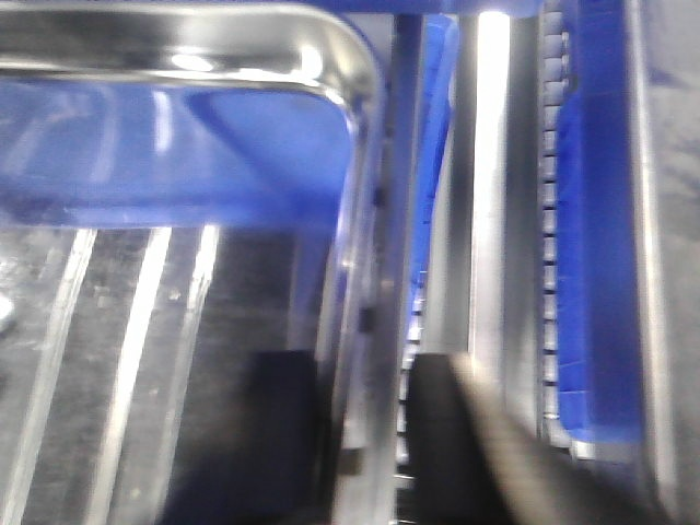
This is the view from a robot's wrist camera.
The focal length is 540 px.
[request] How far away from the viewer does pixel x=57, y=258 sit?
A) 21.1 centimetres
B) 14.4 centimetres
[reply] A
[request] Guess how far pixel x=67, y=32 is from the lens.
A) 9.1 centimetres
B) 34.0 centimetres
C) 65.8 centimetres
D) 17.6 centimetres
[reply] D
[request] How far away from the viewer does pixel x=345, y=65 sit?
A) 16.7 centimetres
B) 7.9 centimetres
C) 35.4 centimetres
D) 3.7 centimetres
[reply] A
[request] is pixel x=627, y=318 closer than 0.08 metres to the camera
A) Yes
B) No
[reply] B
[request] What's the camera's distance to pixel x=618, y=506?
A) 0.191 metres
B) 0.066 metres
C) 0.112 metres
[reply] B
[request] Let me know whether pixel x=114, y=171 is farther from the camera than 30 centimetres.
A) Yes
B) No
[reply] B
